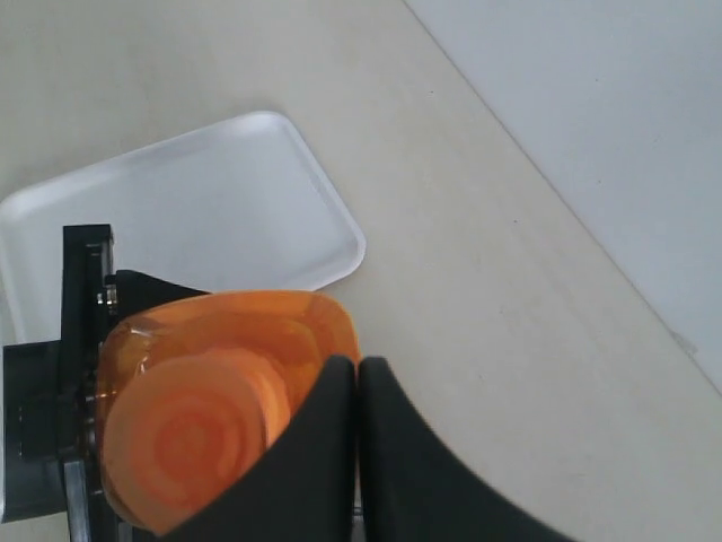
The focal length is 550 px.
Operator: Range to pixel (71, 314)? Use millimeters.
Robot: 192 millimeters
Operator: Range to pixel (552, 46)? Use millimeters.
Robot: 446 millimeters
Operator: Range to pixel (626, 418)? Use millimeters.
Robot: 394 millimeters
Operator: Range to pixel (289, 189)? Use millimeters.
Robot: 493 millimeters
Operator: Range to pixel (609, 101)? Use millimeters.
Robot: 407 millimeters
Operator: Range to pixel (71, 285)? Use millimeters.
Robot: 198 millimeters
